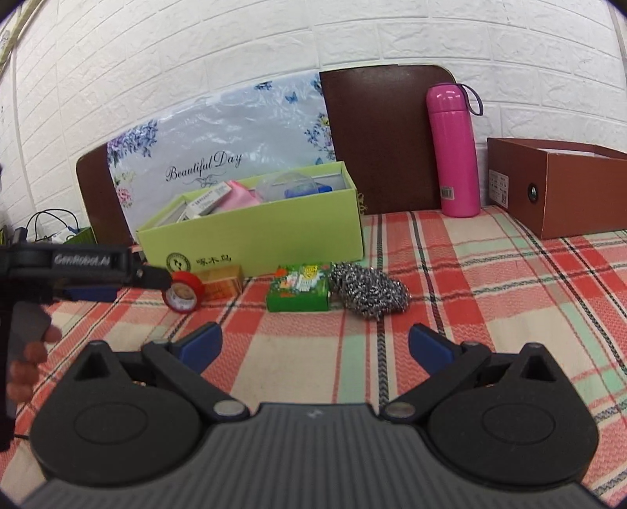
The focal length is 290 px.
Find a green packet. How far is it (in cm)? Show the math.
Position in the image: (297, 287)
Edges: (269, 288), (329, 287)
Size in the image = √((329 − 269)² + (288 − 287)²) = 60 px
True size ≈ 5.9 cm
Depth = focal length × true size ÷ size in the image = 290 × 5.9 ÷ 60 = 28.5 cm
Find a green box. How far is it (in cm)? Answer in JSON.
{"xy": [312, 228], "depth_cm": 31.8}
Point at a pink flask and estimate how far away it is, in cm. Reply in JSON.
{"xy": [449, 107], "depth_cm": 33.4}
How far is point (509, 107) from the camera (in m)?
0.371
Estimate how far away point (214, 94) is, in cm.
44.6
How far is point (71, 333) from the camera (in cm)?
28.9
